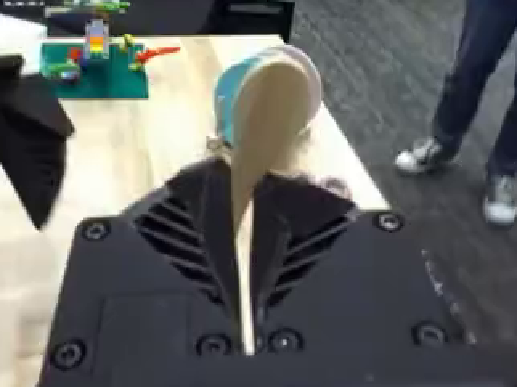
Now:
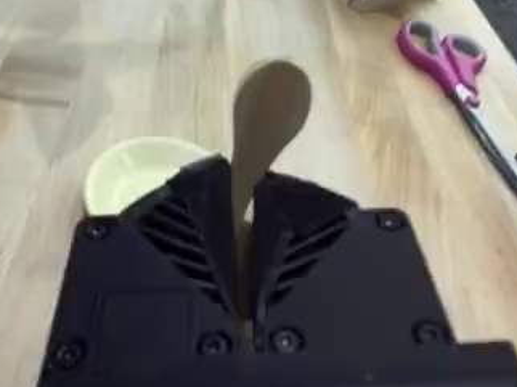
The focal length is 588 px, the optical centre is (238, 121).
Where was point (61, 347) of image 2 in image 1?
on the gripper
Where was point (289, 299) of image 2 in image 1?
on the gripper
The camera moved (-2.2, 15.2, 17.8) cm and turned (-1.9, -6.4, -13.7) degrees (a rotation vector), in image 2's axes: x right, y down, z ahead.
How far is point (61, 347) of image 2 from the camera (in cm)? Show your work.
In image 1: it moves with the camera, so can't triangulate
Depth: about 10.9 cm
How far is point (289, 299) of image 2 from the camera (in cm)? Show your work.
In image 1: it moves with the camera, so can't triangulate
Depth: about 12.0 cm
